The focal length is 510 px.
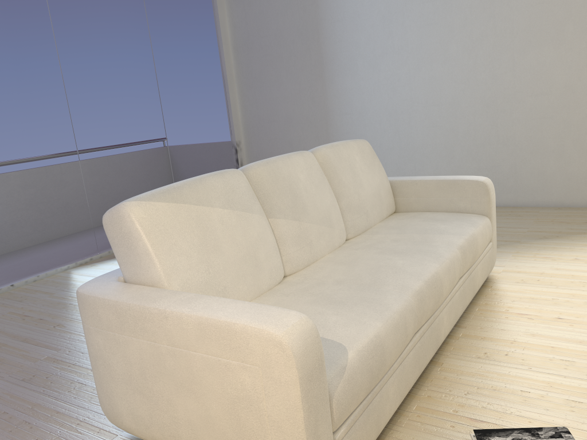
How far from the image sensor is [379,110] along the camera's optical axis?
16.3 ft

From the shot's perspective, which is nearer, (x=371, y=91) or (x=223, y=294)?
(x=223, y=294)

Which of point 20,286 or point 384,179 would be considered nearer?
point 384,179

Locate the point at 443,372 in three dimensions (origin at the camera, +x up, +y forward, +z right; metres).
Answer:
(-0.59, 1.99, 0.59)

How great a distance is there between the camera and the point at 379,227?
2766mm

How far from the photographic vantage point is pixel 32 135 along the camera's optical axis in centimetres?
388

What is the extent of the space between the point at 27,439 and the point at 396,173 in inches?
155

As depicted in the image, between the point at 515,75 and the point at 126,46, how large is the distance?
3.39 m

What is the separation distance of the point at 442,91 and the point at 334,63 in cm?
114

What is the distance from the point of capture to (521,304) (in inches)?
98.8

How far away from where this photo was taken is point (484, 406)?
5.72 ft

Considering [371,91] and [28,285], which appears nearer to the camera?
[28,285]

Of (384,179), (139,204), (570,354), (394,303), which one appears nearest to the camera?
(139,204)

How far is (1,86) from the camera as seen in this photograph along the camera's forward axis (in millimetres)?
3675

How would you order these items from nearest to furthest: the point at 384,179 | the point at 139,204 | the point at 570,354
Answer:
the point at 139,204, the point at 570,354, the point at 384,179

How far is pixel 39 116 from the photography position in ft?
12.9

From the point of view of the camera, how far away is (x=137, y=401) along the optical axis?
5.18 ft

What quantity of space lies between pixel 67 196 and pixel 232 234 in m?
2.78

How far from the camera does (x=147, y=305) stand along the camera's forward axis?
145 cm

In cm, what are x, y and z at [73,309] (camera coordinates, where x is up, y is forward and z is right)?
(-56, 317, -137)

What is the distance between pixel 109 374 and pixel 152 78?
377cm

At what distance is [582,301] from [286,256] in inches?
58.4

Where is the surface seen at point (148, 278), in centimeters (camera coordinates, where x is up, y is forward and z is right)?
(-19, 164, -47)
